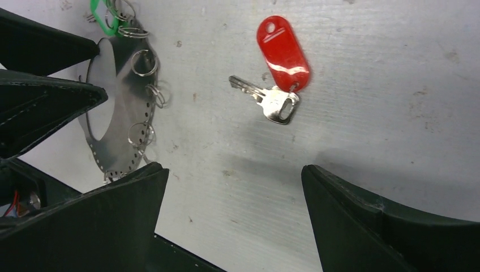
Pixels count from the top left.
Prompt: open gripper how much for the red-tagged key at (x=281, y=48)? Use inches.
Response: 0.9 in

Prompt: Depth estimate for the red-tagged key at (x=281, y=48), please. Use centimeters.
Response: 15.0 cm

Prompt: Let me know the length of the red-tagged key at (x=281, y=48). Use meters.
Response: 0.049 m

